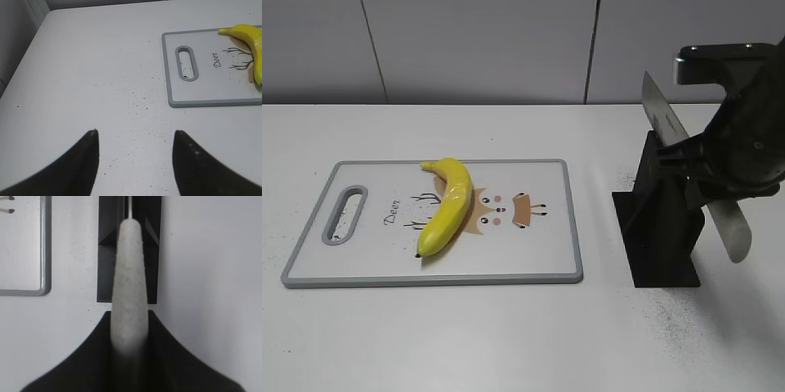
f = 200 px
Query: What depth does the camera see the board near (213, 102) at?
Result: 37.6 centimeters.
Query: Determine whether point (228, 26) or point (249, 113) is closer to the camera.
Result: Point (249, 113).
Query: What's the distance from my viewpoint to point (147, 73)?
Result: 45.0 centimeters.
Query: distance from camera to point (182, 8)?
Result: 59.4 centimeters.
Query: Could you tell me how far apart the board near (213, 102) and point (118, 131) really are?
Result: 18.4 centimeters.
Query: How far is point (58, 165) from where the picture was taken?
Result: 7.9 centimeters.
